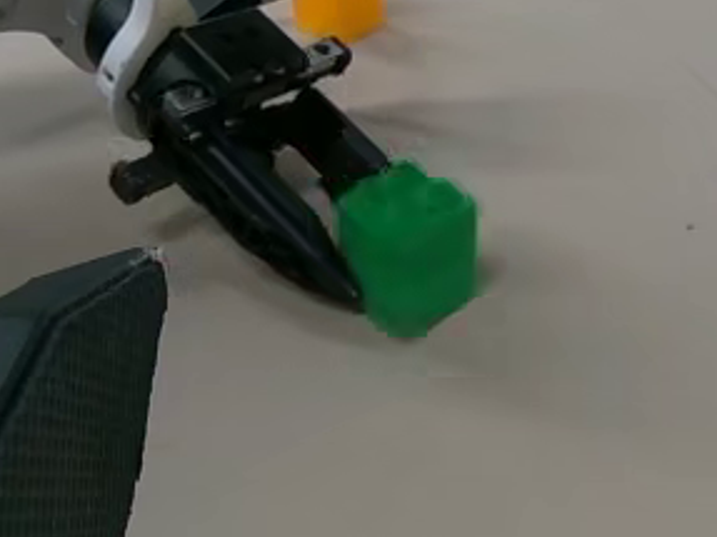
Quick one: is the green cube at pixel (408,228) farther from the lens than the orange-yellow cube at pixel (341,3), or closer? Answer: closer
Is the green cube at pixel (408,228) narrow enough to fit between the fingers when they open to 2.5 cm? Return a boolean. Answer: false
